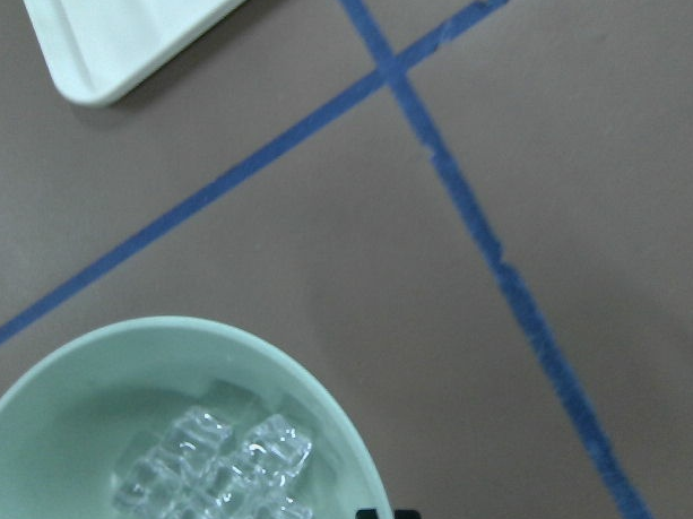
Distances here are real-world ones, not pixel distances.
- I'd like to know the distance between point (46, 262) and point (75, 459).
- 159 mm.
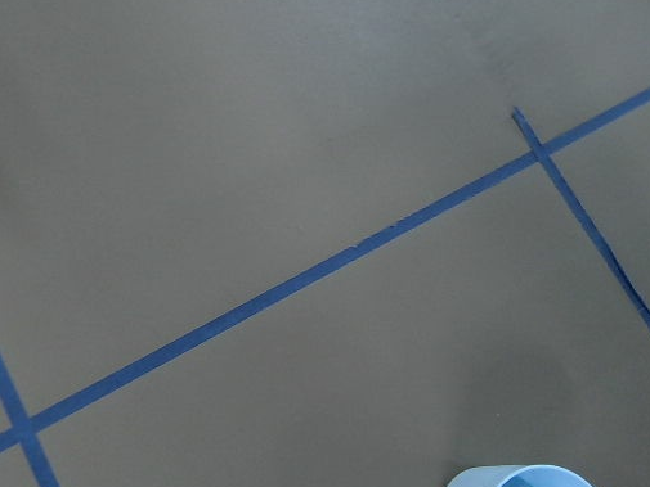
- I'd like to know the distance between point (572, 383) and point (624, 118).
- 216 mm.
